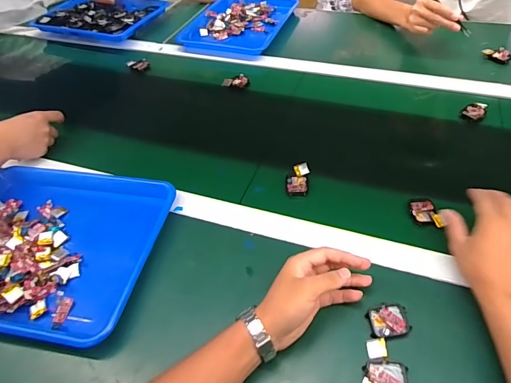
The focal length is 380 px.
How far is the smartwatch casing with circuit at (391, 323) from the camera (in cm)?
45.8
